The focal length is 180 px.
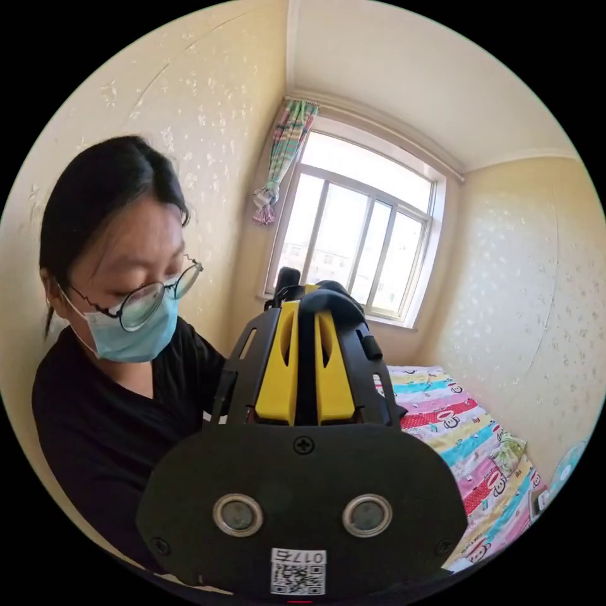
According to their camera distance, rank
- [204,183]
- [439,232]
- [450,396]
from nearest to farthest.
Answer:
1. [204,183]
2. [450,396]
3. [439,232]

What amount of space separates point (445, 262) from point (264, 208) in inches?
83.72

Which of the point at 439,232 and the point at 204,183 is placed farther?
the point at 439,232

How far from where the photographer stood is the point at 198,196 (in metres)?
0.685

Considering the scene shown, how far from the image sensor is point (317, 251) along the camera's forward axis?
5.972 feet

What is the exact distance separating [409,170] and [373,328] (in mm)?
2071

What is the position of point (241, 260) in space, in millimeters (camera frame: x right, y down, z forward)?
(-607, -480, 1605)

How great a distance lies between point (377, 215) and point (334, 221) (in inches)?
20.79

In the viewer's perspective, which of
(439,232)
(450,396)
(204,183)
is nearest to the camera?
(204,183)

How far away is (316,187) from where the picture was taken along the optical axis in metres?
1.623

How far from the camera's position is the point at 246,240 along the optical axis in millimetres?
1549

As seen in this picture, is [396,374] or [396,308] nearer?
[396,374]

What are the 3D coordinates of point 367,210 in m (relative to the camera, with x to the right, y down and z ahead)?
(0.696, -1.108, 1.720)

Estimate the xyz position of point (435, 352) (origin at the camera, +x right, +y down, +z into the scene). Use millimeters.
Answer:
(1597, 511, 1771)

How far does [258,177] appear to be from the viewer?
1325mm

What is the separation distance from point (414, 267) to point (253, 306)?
1.987 m

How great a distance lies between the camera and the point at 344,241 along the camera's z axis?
1.815 m

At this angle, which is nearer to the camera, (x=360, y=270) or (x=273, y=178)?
(x=273, y=178)

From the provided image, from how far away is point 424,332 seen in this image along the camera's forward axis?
6.381ft

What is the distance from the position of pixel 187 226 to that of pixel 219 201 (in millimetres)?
357

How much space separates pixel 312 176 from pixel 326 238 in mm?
705

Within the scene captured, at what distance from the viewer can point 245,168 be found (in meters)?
1.084

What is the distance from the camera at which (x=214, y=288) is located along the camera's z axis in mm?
1208
